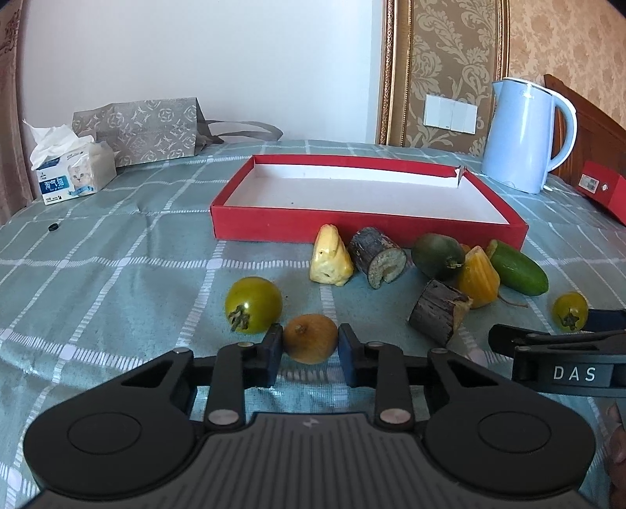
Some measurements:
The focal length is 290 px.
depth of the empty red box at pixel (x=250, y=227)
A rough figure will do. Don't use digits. Twenty-five centimetres
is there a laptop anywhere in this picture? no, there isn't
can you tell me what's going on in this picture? a black gripper is around a small round brown item on a checked cloth, with some fruit and veg, pieces of wood, a shallow red box, a tissue box, a patterned bag and a light blue jug behind it.
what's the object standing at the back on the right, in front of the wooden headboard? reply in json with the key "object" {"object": "light blue jug"}
